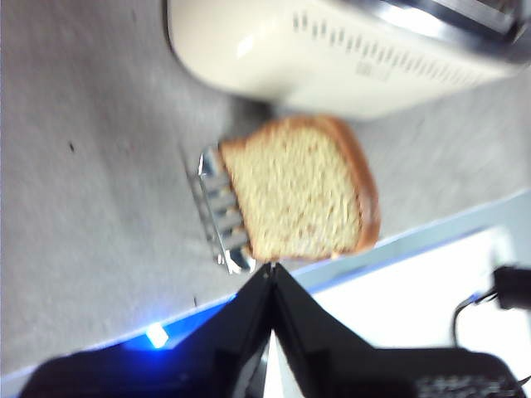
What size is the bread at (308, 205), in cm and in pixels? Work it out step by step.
Actual size ≈ 10.8 cm
Edges: (282, 120), (325, 257)
Size in the image = √((325 - 282)² + (257 - 120)²) = 144 px
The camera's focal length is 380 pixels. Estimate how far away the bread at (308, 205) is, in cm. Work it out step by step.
Distance from the camera = focal length · actual size / size in the image = 380 · 10.8 / 144 = 28.5 cm
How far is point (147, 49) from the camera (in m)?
0.311
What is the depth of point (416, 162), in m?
0.460
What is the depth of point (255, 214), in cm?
32.2
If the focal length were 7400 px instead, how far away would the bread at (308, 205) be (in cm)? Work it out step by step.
Distance from the camera = focal length · actual size / size in the image = 7400 · 10.8 / 144 = 555.0 cm
